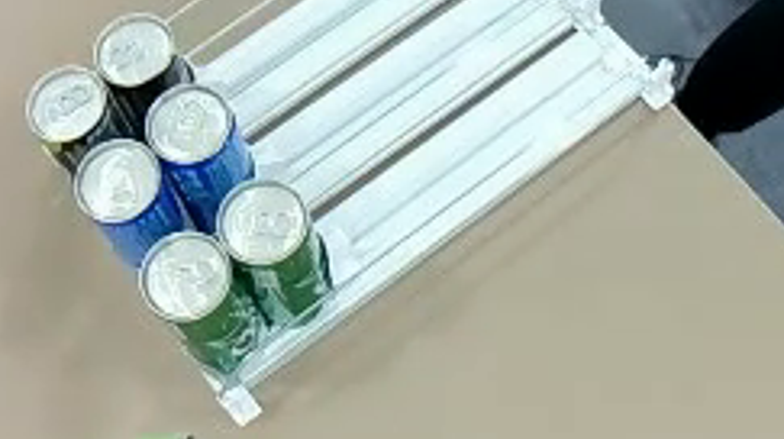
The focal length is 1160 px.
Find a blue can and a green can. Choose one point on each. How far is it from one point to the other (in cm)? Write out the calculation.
Blue can: pixel (191, 130), depth ≈ 66.0 cm
Green can: pixel (262, 221), depth ≈ 63.8 cm
Difference in the image plane ≈ 6.9 cm
Depth difference = 66.0 - 63.8 = 2.2 cm
Distance = √(difference in the image plane² + depth difference²) = √(6.9² + 2.2²) = 7.2 cm
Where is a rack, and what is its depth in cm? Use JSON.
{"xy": [427, 66], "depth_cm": 83.1}
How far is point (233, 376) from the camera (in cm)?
72.5
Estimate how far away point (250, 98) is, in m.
0.819
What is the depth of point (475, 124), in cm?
81.3
